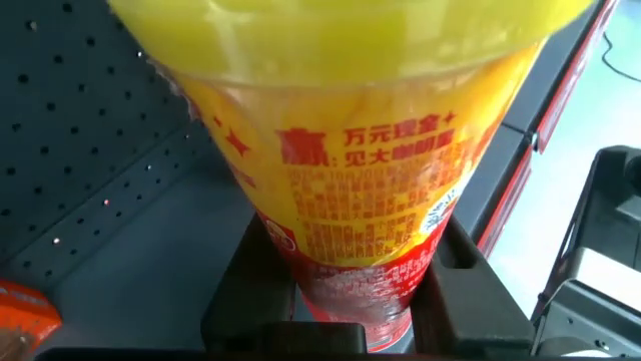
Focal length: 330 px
Seen from the camera, the red edge strip at (551,110) lies further off than the dark pegboard wall at (69,130) by about 5.5 inches.
Measured from the camera, the farther of the grey shelf at (171,250) and the spot at (400,158) is the grey shelf at (171,250).
The depth of the tall chips can at (362,191) is 1.9 inches.
The yellow lid at (350,40) appears at a camera distance of 1.3 inches.
For the spot at (383,335) versus the spot at (82,160), closer to the camera is the spot at (383,335).
The photo places the spot at (64,297) at a depth of 11.5 inches.
